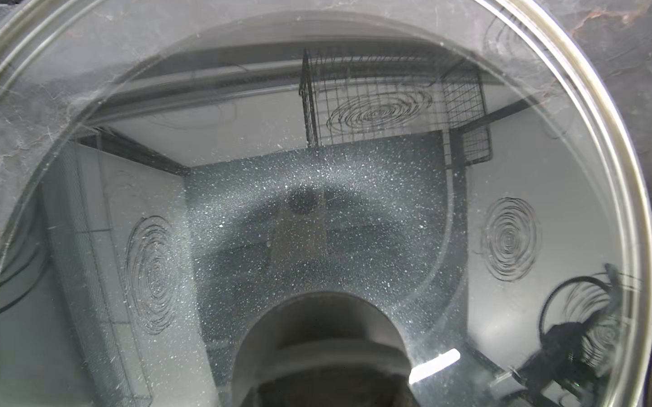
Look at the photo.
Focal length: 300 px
What's the straight distance from the spot at pixel (x=565, y=55) over to the spot at pixel (x=70, y=5) (centimetres)? 20.5
What's the straight distance from the spot at pixel (x=529, y=20) over to the spot at pixel (x=589, y=28) (centimetres)? 17.3
What's the straight distance from the spot at pixel (x=7, y=160) over to the spot at pixel (x=651, y=367) (centimetres)? 41.0
